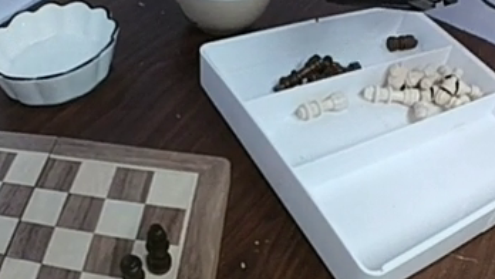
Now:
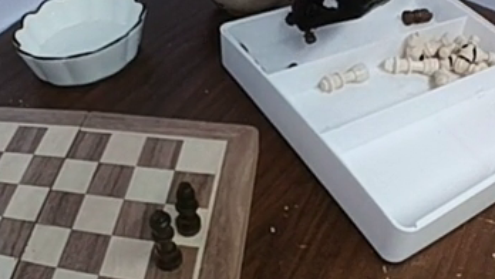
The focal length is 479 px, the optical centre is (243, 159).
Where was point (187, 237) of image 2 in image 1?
[157, 275]
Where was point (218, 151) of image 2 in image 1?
[189, 184]
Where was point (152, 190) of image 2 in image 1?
[123, 224]
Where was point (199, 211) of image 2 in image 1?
[170, 249]
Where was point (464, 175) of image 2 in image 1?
[436, 210]
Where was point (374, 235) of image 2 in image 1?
[342, 276]
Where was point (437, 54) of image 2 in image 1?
[418, 85]
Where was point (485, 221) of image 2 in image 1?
[456, 257]
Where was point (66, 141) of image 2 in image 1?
[35, 169]
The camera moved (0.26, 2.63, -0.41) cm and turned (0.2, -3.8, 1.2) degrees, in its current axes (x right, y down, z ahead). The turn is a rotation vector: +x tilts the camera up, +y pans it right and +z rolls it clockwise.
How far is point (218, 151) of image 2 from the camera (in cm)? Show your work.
Same point in image 1: (189, 184)
Lens distortion: small
With the camera's turn undone = (189, 184) rotated by (-0.2, 3.8, -1.2) degrees = (222, 186)
Parallax in y = 186 - 151 = 35 px
Pixels from centre = 186 - 159 = 27 px
Depth = (focal length · move down - pixels from centre · move ahead) / parallax = (479 · 2.63 - 27 · (-0.41)) / 35 = (1259.77 - (-11.07)) / 35 = 1270.84 / 35 = 36.3 cm
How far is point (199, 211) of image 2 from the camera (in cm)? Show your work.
Same point in image 1: (170, 249)
Lens distortion: small
With the camera's turn undone = (170, 249) rotated by (-0.2, 3.8, -1.2) degrees = (204, 251)
Parallax in y = 251 - 211 = 40 px
Pixels from centre = 251 - 159 = 92 px
Depth = (focal length · move down - pixels from centre · move ahead) / parallax = (479 · 2.63 - 92 · (-0.41)) / 40 = (1259.77 - (-37.72)) / 40 = 1297.49 / 40 = 32.4 cm
